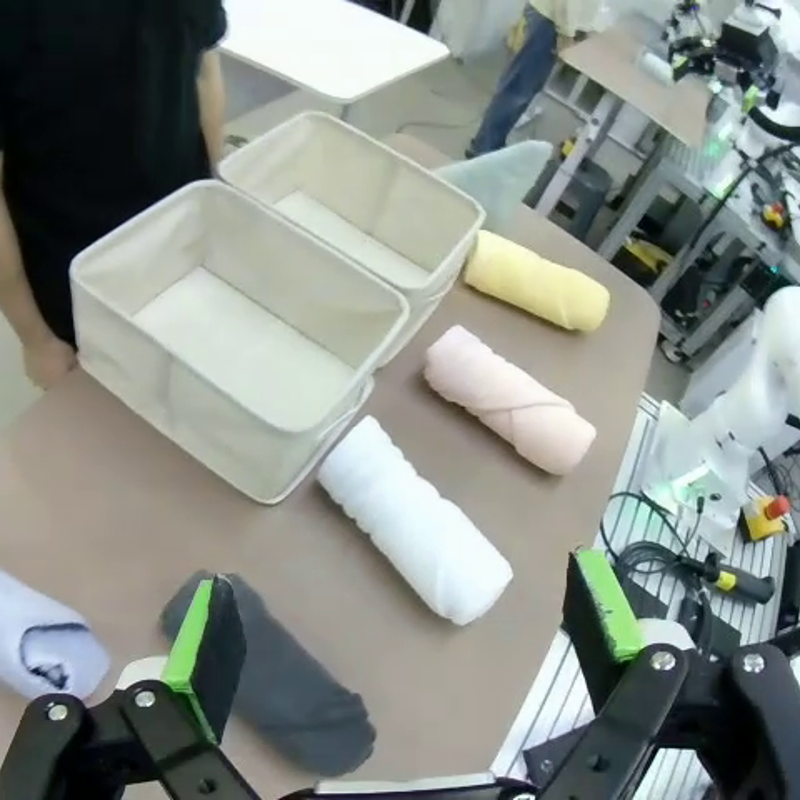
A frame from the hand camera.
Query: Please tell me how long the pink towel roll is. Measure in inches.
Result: 8.8
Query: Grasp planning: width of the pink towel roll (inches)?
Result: 3.1
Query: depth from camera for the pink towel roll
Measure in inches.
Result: 26.3
